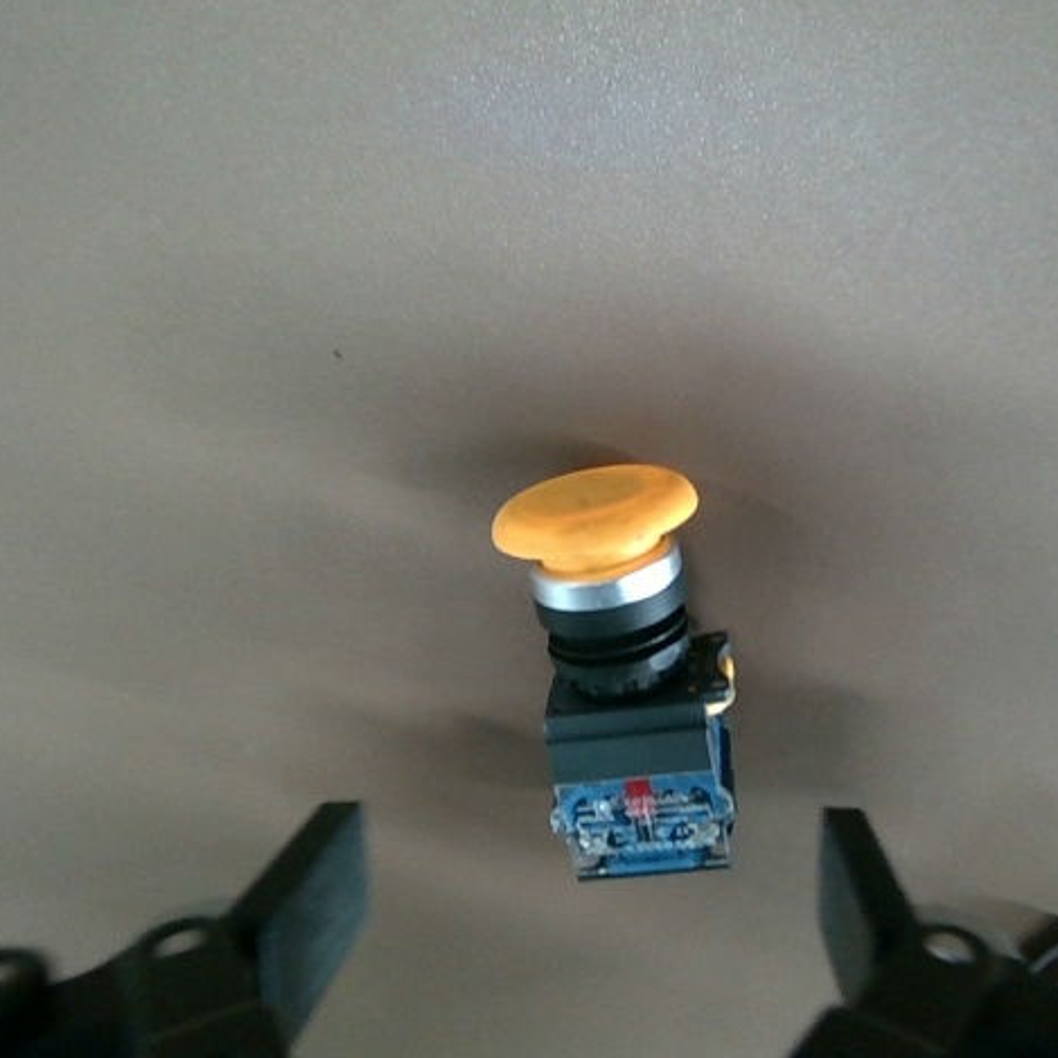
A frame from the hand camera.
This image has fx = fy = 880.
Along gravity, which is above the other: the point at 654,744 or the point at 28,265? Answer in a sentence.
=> The one that's higher is the point at 654,744.
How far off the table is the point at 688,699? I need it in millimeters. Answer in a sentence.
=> Measured up from the table, the point at 688,699 is at 26 millimeters.
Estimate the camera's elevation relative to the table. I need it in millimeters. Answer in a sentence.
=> The lens's height over the table is 174 millimeters.
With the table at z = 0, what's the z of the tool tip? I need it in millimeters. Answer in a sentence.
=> The tool tip's height over the table is 36 millimeters.
